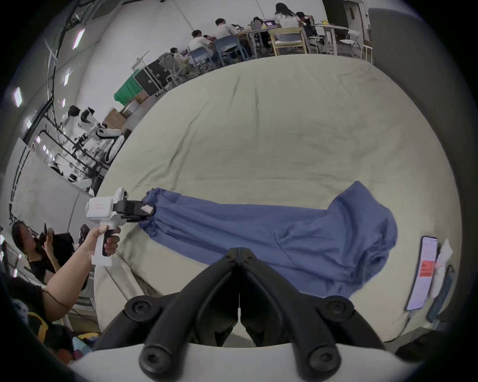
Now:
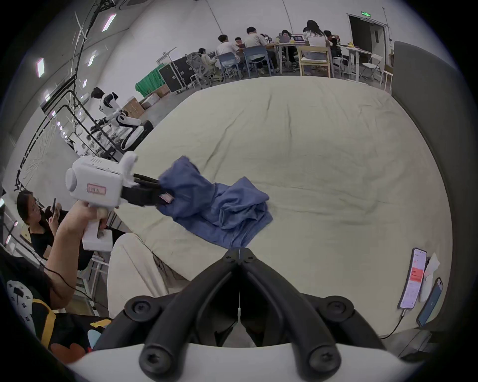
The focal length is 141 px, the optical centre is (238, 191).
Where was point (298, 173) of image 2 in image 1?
[267, 159]
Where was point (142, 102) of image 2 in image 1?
[122, 111]
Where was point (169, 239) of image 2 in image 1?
[141, 252]
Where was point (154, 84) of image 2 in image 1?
[133, 91]
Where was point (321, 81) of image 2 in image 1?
[295, 58]
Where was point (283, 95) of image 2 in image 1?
[252, 77]
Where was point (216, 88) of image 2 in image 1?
[186, 83]
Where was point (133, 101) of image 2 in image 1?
[113, 112]
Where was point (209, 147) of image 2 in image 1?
[173, 146]
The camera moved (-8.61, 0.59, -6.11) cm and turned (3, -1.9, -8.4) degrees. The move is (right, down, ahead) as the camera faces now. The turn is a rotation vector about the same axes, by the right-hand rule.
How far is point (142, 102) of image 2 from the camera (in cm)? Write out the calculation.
Match in image 1: (122, 111)
Lens distortion: too large to triangulate
Depth by eye ≈ 532.7 cm
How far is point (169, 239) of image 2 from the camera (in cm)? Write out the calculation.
Match in image 1: (141, 252)
Lens distortion: too large to triangulate
Depth by eye ≈ 39.5 cm
